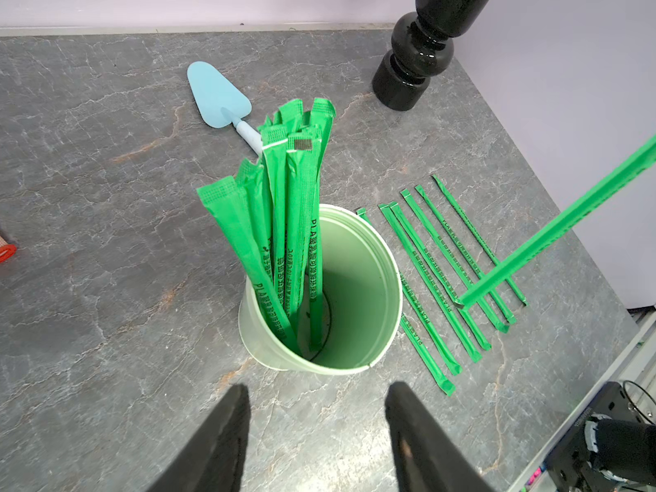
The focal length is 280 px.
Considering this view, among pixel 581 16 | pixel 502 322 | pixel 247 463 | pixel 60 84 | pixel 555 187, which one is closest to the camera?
pixel 247 463

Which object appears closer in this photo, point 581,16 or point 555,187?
point 581,16

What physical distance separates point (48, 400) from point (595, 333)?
72.2cm

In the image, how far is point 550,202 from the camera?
56.4cm

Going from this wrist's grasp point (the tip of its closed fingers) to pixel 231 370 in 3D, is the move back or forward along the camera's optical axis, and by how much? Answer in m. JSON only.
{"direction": "forward", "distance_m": 0.184}

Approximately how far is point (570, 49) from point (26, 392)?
850mm

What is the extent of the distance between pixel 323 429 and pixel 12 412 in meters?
0.271

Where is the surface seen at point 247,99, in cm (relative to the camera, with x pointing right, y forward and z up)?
(-11.8, 39.5, 20.1)

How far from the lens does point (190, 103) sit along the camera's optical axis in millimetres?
369

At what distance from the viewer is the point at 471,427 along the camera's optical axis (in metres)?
0.348

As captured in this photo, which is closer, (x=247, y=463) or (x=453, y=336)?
(x=247, y=463)

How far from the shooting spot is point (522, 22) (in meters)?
0.535

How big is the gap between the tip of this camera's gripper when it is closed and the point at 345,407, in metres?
0.240

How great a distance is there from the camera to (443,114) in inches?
21.67

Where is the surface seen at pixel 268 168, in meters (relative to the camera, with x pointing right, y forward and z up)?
(-0.028, 0.125, 0.033)

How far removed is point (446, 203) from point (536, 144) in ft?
0.912

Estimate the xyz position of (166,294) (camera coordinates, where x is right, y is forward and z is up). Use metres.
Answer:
(-0.170, 0.282, -0.048)

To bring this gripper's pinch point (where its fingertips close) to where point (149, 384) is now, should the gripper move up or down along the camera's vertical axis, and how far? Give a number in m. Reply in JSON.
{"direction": "down", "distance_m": 0.073}

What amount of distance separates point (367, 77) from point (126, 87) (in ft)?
1.276

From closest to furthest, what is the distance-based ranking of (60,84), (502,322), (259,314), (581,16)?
(259,314)
(60,84)
(502,322)
(581,16)

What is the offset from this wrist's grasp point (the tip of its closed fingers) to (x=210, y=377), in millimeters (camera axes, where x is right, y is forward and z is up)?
(-112, 175, -73)

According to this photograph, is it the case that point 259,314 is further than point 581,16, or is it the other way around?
point 581,16

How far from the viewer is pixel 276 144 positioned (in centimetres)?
12.4

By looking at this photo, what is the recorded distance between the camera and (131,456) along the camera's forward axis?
232 millimetres

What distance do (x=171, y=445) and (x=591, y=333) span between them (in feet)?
2.014

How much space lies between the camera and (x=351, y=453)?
292 millimetres

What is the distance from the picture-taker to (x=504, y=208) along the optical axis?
1.683 ft
